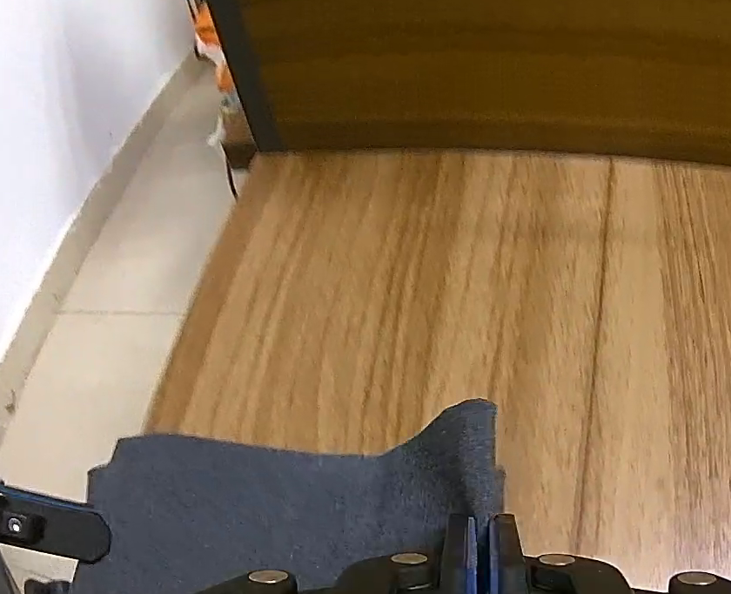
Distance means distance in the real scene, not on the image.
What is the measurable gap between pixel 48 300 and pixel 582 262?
4.611 feet

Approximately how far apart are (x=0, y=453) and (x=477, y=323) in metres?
1.30

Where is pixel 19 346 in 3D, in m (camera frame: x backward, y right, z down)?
(-1.314, -0.774, 0.084)

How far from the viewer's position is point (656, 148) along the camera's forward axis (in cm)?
30.4

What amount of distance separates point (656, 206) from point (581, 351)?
92 mm

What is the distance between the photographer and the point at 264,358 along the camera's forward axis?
0.29m

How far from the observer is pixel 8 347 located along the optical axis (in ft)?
4.21

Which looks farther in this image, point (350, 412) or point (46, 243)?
point (46, 243)

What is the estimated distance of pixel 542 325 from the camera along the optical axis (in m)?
0.26

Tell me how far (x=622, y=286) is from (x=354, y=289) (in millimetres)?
119

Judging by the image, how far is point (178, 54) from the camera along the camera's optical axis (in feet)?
6.25

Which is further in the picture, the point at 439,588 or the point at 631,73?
the point at 631,73

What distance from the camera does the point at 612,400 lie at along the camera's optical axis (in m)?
0.24

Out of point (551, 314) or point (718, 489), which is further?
point (551, 314)

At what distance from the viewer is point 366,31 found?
0.29 metres

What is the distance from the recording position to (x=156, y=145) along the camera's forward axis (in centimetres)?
177.2

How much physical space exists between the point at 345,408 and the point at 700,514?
143 mm

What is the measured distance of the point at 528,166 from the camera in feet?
1.06

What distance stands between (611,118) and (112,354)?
1233 millimetres

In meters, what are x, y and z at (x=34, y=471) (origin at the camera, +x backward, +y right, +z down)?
(-1.175, -0.682, 0.323)

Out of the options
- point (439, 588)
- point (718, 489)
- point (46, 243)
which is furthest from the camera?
point (46, 243)

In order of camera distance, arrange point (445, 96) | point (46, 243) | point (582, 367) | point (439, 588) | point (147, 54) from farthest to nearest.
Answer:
1. point (147, 54)
2. point (46, 243)
3. point (445, 96)
4. point (582, 367)
5. point (439, 588)

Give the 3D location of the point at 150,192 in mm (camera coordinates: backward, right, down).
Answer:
(-1640, -565, -278)
